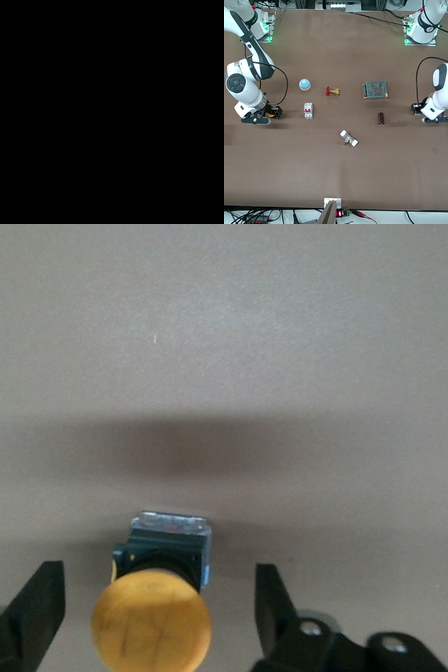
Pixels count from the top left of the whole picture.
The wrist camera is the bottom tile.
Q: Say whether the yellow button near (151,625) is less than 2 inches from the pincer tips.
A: yep
